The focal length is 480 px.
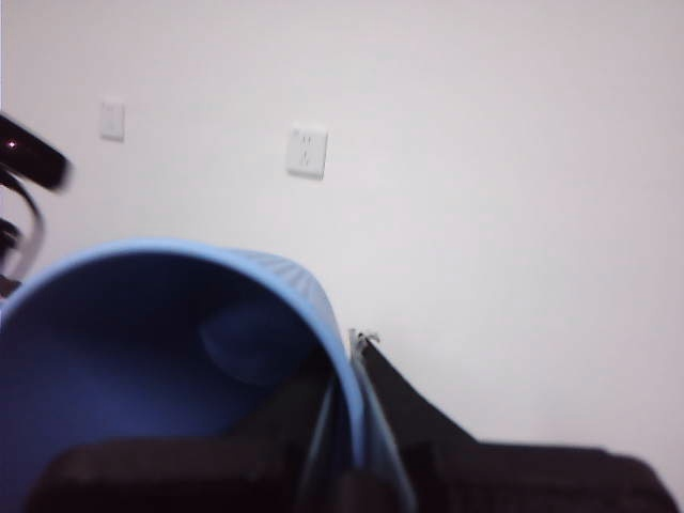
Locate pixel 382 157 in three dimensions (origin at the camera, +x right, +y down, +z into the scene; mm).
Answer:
(59, -181, 892)

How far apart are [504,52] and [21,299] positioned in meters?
0.837

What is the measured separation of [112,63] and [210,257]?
113.6 cm

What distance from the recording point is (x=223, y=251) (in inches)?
4.34

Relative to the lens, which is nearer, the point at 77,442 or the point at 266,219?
the point at 77,442

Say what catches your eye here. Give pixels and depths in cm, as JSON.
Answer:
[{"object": "held cup", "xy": [161, 354], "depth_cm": 18.5}]

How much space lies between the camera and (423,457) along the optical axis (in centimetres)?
6.4

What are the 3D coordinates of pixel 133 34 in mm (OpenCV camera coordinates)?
(-465, -471, 1035)

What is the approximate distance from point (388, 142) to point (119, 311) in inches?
30.60

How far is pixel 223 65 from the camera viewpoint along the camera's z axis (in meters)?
0.979

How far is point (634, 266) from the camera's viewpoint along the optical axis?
2.514 feet

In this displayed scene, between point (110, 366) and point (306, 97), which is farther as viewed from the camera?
point (306, 97)

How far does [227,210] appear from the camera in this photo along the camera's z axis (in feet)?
3.259

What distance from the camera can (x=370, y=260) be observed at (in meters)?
0.912

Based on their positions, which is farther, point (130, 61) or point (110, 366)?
point (130, 61)

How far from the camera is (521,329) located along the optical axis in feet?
2.740

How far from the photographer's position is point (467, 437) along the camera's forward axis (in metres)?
0.081

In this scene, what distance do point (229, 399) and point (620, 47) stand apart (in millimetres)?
802
